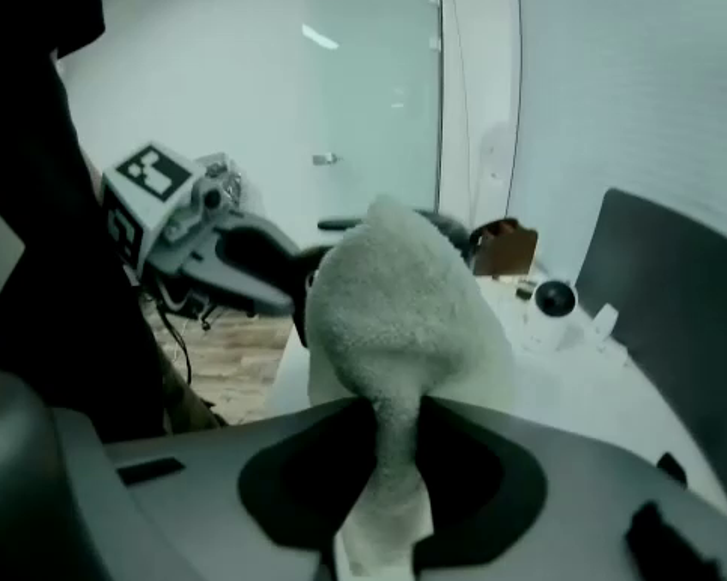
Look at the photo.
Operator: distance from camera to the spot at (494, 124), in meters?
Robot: 1.30
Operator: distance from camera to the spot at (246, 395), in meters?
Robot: 1.21
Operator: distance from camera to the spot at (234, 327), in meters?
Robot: 1.72
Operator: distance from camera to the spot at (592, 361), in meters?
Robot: 0.25
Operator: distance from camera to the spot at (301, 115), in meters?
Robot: 1.42
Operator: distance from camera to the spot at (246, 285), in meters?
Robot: 0.17
